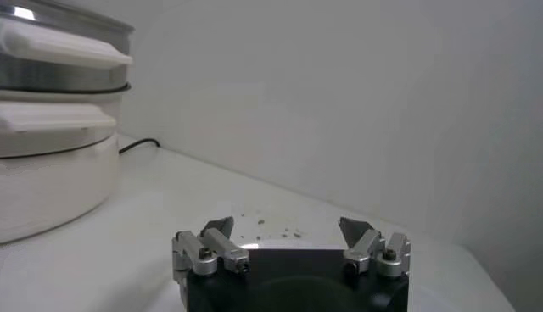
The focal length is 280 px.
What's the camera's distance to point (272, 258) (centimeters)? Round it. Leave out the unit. 16
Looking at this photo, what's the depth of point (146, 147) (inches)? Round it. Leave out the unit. 24
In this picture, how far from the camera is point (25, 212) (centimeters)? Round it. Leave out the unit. 25
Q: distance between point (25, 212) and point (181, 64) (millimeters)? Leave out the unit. 394
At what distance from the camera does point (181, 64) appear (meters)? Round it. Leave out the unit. 0.57
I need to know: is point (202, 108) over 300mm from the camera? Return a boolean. true
